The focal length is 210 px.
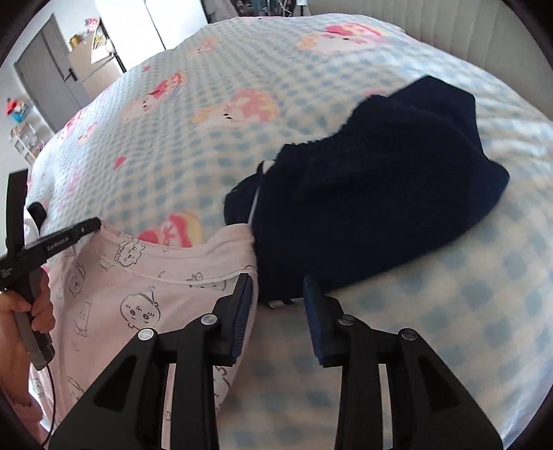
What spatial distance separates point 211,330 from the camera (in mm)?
72

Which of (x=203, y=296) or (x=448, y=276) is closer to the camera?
(x=448, y=276)

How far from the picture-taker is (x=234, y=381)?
125 mm

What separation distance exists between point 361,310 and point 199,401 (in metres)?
0.132

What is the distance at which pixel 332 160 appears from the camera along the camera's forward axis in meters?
0.174

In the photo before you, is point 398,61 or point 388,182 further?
point 398,61

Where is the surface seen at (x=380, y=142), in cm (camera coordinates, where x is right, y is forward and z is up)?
(9.1, 15.8, 7.1)

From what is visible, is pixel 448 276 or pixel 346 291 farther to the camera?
pixel 346 291

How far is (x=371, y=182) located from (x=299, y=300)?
0.359ft

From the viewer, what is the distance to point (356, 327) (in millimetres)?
68

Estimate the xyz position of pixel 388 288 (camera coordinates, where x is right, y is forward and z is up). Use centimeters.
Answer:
(8.4, 13.6, -4.6)

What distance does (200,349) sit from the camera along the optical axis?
61 millimetres

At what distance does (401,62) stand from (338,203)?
36.2cm

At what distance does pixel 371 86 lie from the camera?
0.267 metres

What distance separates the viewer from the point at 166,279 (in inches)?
7.46

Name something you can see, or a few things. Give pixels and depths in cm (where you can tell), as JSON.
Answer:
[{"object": "pink garment", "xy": [138, 294]}, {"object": "small shelf", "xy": [24, 138]}, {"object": "crumpled navy garment", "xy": [380, 194], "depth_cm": 14.8}, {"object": "grey door", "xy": [48, 80]}]

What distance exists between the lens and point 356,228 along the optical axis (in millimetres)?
150

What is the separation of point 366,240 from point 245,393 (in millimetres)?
145
